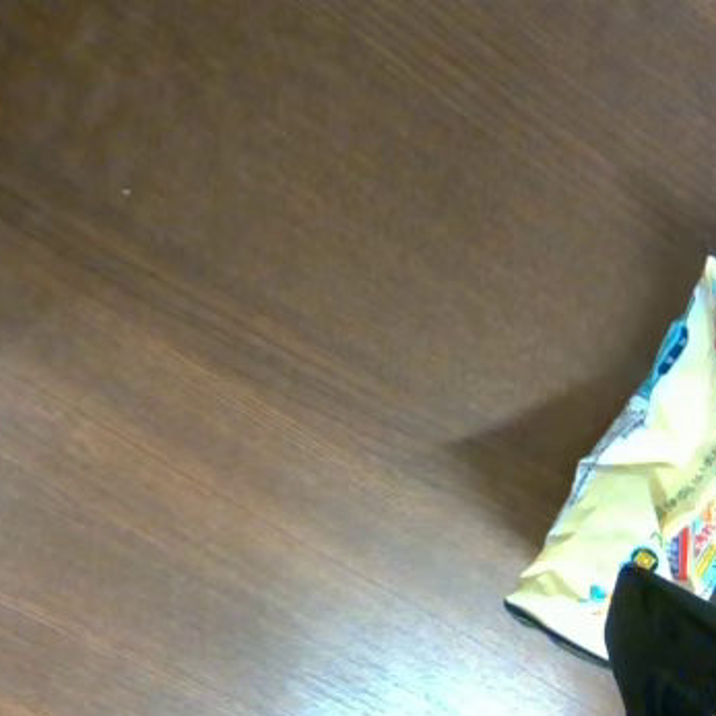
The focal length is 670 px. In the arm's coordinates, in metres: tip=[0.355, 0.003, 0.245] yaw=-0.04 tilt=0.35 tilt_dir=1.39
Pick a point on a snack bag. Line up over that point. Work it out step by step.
Snack bag: at (688, 463)
Where the gripper would land: (257, 383)
Error right in the picture ≈ 0.207 m
Error up in the picture ≈ -0.033 m
Picture right, in the arm's axes = (cos(yaw), sin(yaw)) = (cos(-0.04), sin(-0.04)) = (0.999, -0.040)
Picture up, in the arm's axes = (-sin(yaw), cos(yaw)) = (0.040, 0.999)
Move = error right × picture right + error up × picture up = 0.207 × (0.999, -0.040) + (-0.033) × (0.040, 0.999) = (0.205, -0.041) m
Target = tip + move = (0.355, 0.003) + (0.205, -0.041) = (0.560, -0.038) m
Length of the move = √(0.205² + (-0.041)²) = 0.209 m
Already lined up (within 0.02 m)? 0.209 ≥ 0.02, so no
